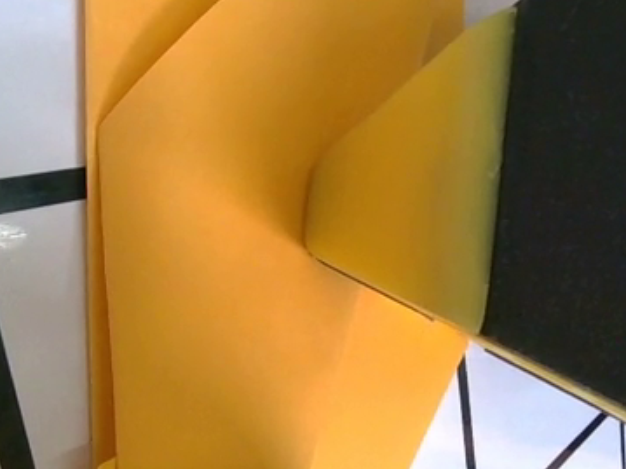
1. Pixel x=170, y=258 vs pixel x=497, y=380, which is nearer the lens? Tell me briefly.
pixel x=170, y=258
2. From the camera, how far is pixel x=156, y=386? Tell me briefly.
94mm, roughly.
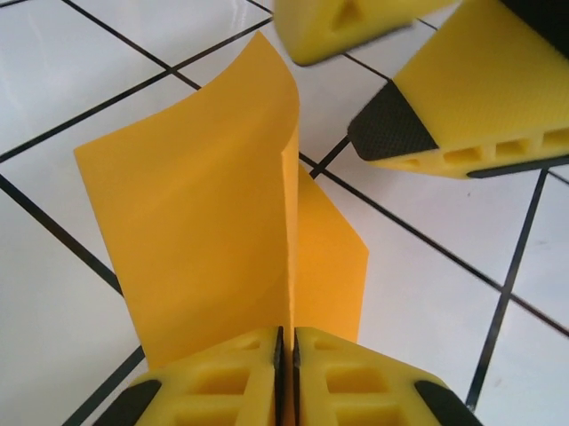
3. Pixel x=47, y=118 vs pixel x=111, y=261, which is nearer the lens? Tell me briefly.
pixel x=111, y=261
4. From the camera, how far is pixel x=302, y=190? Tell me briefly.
163mm, roughly.
